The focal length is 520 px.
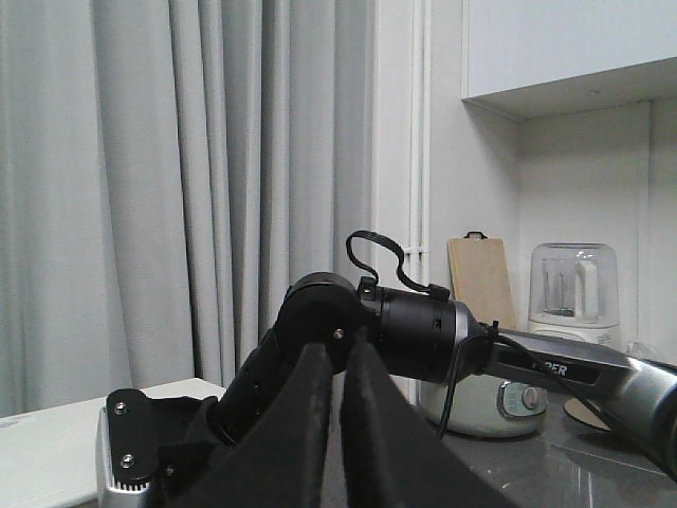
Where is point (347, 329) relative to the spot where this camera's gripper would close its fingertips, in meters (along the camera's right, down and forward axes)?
(0.005, 0.025, 0.198)

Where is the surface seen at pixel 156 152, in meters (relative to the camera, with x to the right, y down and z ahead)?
(-0.265, -0.116, 0.758)

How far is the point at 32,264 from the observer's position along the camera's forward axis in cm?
65.6

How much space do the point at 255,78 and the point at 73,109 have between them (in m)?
0.299

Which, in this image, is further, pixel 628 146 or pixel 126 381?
pixel 628 146

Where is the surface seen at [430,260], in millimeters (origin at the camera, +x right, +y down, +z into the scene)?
(218, 67, 1250)

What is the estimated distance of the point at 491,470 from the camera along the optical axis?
2.748 ft

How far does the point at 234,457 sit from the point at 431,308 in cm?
27.7

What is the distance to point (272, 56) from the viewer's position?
2.996 feet

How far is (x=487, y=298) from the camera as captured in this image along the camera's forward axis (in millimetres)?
1401

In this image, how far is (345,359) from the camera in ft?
1.043

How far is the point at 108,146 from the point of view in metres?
0.722

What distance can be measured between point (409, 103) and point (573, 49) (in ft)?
1.207

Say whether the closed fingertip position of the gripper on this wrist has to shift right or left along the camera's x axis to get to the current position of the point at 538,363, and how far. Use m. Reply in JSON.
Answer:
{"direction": "right", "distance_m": 0.128}

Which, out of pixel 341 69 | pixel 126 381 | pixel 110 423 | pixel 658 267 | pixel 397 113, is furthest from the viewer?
pixel 658 267

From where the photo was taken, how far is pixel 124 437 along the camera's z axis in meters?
0.305

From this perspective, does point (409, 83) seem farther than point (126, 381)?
Yes

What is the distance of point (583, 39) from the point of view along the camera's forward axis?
44.75 inches

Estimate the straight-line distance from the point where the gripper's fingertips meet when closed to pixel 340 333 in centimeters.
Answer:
20.3

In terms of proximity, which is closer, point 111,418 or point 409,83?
point 111,418

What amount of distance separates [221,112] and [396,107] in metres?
0.473

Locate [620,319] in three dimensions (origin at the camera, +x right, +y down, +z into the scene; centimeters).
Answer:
(73.3, 22.5, 137.3)

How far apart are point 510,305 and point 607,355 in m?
1.181

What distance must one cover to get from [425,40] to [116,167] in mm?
768

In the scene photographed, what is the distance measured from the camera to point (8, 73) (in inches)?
25.33

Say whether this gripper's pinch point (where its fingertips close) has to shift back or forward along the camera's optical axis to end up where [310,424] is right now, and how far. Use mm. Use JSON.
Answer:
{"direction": "back", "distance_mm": 37}

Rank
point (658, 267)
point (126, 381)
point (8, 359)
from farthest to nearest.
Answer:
point (658, 267) > point (126, 381) > point (8, 359)
